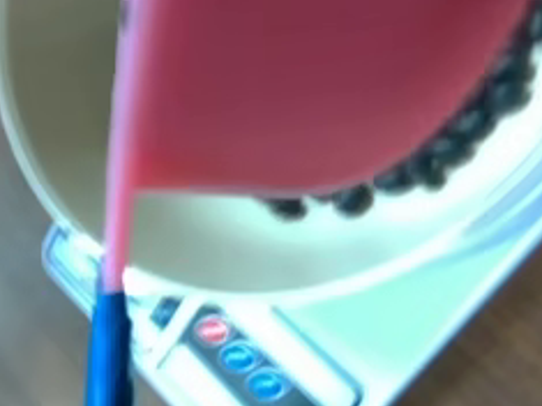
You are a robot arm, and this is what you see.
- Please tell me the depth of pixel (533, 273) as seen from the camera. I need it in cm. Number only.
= 25.6
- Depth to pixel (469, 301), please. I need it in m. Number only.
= 0.242
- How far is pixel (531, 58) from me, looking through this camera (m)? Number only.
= 0.222
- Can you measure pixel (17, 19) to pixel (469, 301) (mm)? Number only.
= 163
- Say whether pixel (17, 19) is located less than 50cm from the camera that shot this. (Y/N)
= Y
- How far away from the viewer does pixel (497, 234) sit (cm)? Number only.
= 23.5
